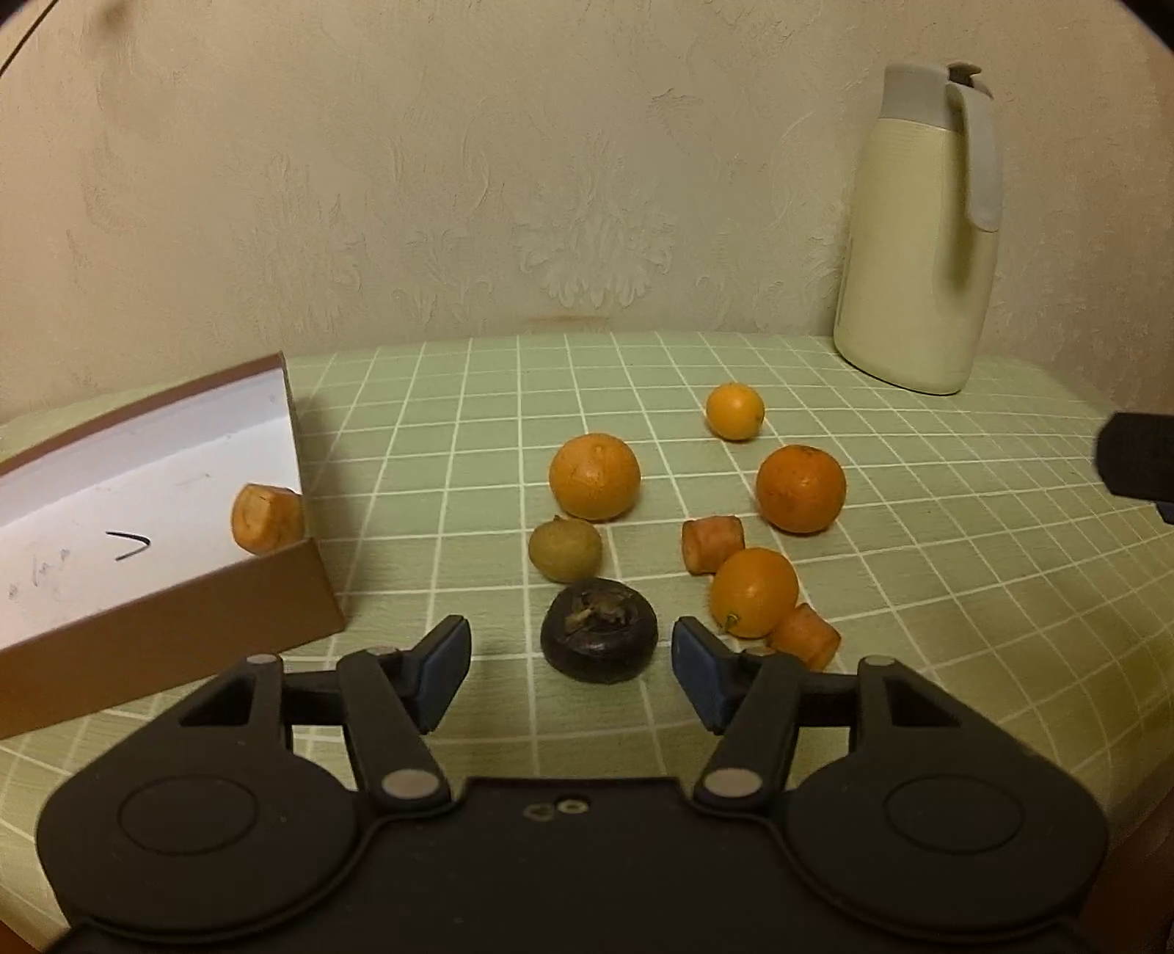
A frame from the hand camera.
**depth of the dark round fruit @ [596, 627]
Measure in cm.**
Roughly 17.2 cm from the viewpoint.

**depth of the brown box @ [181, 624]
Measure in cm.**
Roughly 15.1 cm from the viewpoint.

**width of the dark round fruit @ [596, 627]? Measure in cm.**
It measures about 3.7 cm.

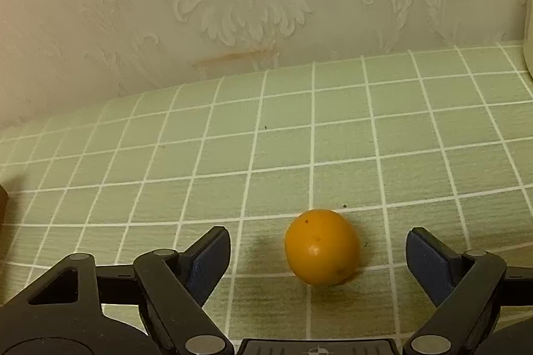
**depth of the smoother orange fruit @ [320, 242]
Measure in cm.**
Roughly 14.9 cm from the viewpoint.

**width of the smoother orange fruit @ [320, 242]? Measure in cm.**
It measures about 3.1 cm.

